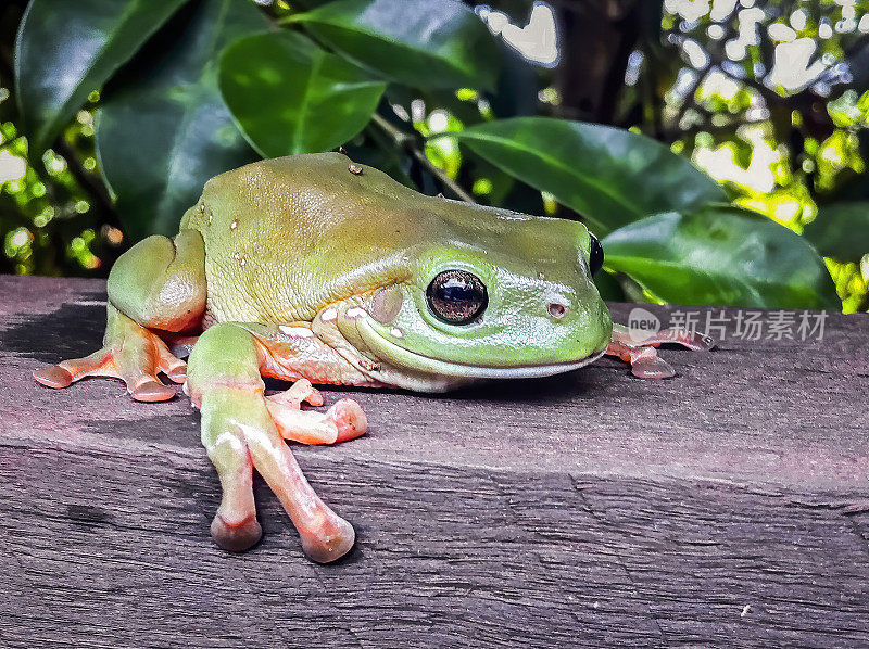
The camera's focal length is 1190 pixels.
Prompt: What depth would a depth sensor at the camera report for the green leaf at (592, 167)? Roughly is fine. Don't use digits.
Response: Twenty-one centimetres

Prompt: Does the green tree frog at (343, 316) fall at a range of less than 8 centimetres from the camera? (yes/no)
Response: No

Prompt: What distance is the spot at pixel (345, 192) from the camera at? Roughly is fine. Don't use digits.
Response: Seventeen centimetres

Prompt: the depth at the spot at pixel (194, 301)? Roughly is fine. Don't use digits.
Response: Eighteen centimetres

